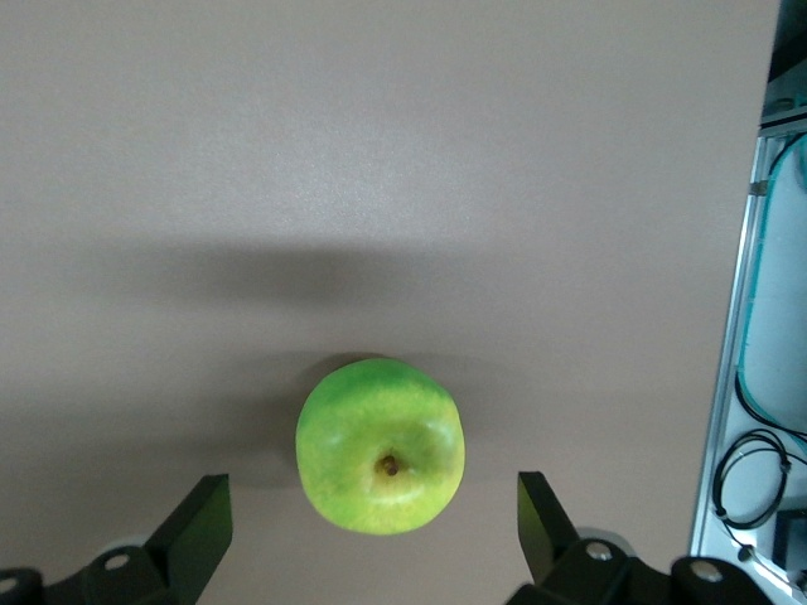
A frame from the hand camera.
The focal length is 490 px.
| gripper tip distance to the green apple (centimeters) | 5 |
